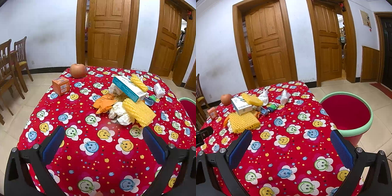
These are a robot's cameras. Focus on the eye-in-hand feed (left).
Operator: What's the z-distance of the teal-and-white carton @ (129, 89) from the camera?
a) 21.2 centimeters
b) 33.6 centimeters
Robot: a) 21.2 centimeters
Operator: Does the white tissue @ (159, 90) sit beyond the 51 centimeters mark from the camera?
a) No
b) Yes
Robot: a) No
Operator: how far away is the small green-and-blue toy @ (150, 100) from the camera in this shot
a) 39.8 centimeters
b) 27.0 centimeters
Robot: b) 27.0 centimeters
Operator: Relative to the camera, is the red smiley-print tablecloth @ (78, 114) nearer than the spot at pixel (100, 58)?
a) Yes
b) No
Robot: a) Yes
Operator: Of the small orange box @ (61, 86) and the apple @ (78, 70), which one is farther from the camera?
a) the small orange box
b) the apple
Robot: b) the apple
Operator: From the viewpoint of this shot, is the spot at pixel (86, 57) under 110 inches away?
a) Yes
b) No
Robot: a) Yes
